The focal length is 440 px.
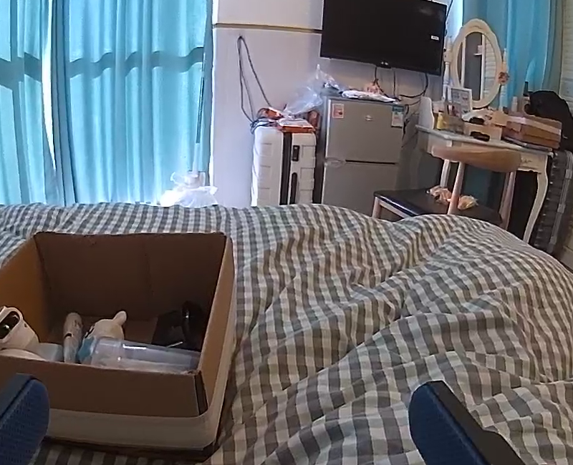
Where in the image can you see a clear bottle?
(145, 354)

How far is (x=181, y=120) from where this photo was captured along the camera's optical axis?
2.438 metres

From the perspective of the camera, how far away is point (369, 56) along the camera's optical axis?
7.507 feet

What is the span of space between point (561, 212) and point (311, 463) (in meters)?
2.722

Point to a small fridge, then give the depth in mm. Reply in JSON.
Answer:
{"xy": [359, 151], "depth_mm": 2127}

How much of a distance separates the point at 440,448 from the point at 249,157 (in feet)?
7.991

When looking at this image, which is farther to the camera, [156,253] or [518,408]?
[156,253]

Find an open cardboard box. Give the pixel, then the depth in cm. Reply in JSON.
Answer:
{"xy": [116, 396], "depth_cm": 27.2}

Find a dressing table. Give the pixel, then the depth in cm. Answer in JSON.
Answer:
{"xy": [536, 163], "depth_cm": 221.4}

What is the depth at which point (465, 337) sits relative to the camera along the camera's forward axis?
0.388 metres

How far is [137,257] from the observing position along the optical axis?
0.437m

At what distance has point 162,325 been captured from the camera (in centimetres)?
41.8

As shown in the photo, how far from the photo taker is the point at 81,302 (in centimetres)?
45.9

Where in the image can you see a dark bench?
(431, 203)

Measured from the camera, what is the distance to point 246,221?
715 millimetres

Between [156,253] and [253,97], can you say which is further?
[253,97]

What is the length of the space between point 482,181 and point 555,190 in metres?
0.488

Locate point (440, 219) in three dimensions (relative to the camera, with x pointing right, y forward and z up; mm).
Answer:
(293, 805, 26)

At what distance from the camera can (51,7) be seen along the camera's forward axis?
1957 millimetres

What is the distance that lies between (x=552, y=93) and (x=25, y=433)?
3.098 m

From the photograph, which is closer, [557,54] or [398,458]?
[398,458]

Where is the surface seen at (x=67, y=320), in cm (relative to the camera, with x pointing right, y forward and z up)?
(-23.2, 42.3, -9.3)

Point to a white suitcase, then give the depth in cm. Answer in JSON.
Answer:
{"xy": [283, 167], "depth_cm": 207.4}
